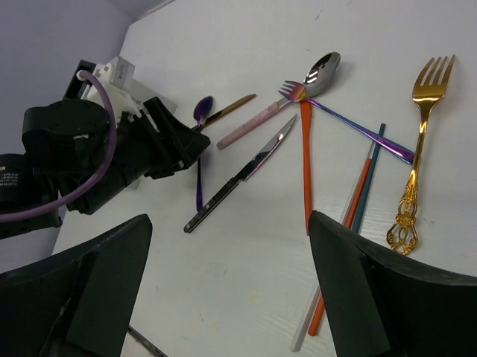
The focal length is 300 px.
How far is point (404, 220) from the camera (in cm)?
26.0
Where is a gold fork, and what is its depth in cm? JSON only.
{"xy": [429, 89], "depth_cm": 26.0}
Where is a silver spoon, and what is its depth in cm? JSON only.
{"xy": [318, 78], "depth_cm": 34.6}
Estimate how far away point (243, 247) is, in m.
0.37
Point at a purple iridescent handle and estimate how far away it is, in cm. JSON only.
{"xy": [398, 150], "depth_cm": 28.4}
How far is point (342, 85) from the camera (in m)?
0.35
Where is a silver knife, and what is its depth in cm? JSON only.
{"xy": [267, 150], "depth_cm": 38.8}
